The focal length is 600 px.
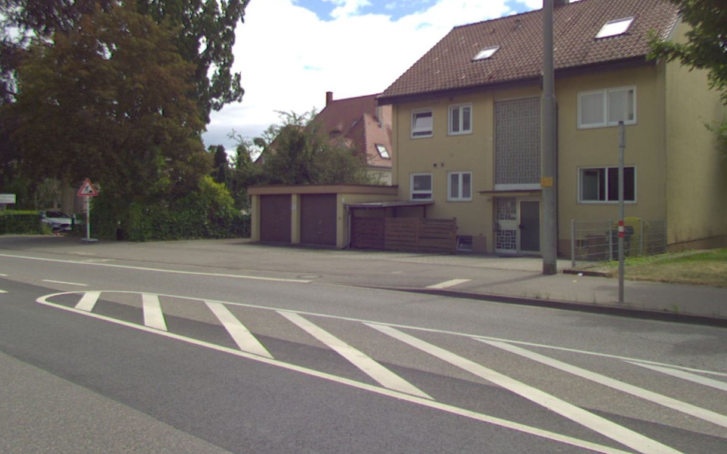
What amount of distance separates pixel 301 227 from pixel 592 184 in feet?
39.4

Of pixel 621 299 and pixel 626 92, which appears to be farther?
pixel 626 92

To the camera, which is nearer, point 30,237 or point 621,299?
point 621,299

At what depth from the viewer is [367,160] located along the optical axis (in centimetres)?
4757

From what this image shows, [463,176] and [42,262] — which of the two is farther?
[463,176]

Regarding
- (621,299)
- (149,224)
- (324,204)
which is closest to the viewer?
(621,299)

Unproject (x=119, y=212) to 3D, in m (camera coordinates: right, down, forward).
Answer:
(-11.54, -0.71, 28.11)

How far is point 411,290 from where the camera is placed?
12.4m

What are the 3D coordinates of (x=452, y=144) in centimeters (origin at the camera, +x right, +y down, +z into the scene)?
(372, -338, 2471)

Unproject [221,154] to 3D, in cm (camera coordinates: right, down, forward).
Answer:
(-1805, -903, 7514)

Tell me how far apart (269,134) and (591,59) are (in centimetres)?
1871

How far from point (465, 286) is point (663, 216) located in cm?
1054

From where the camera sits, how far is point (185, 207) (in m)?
28.7

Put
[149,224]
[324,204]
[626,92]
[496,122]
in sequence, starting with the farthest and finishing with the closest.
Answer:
1. [149,224]
2. [324,204]
3. [496,122]
4. [626,92]

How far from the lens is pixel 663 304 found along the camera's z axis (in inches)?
410

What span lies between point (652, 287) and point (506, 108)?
12189 millimetres

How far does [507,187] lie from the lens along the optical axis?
76.2 ft

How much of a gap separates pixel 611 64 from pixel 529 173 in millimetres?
4767

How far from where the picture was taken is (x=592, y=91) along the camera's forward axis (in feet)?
69.8

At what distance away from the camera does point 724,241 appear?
87.2ft

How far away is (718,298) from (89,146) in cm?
2438

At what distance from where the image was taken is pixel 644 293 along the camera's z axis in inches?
450

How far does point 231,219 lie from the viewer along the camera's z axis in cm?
3079
